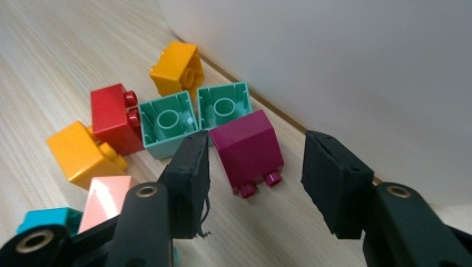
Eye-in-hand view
The breadth of the red block at (245, 138) is about 3.0 cm.
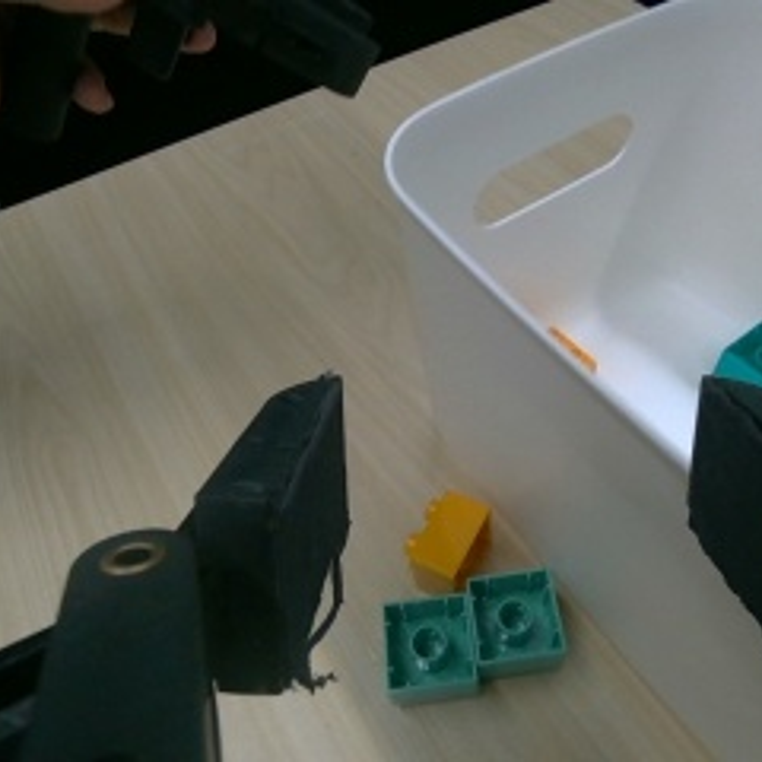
The breadth of the green block at (519, 623) is about 3.0 cm.
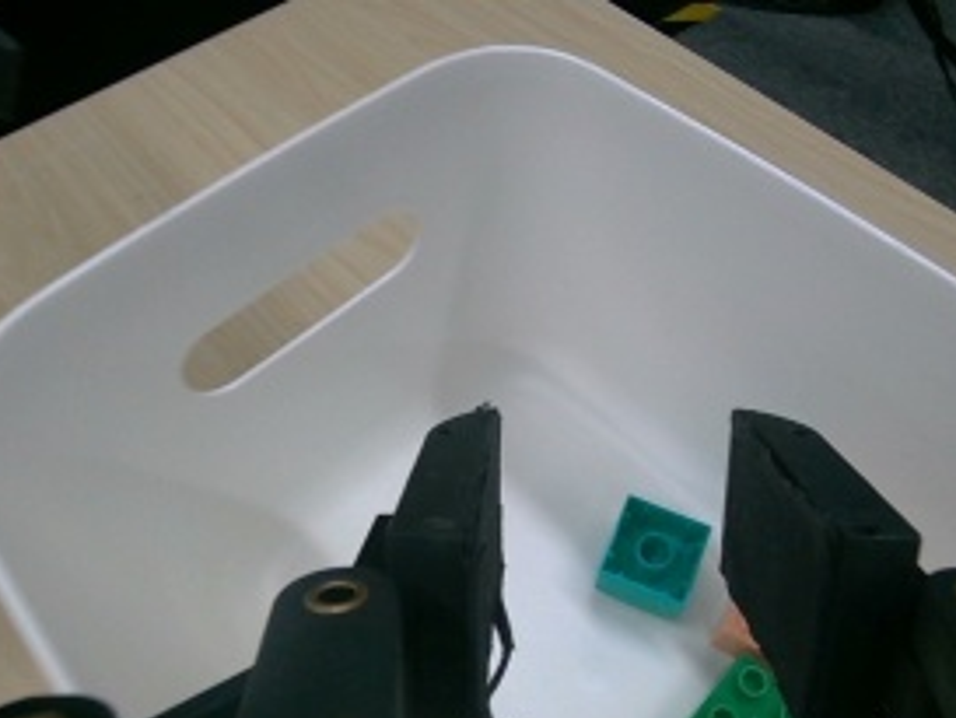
The breadth of the teal block at (649, 565) is about 3.1 cm.
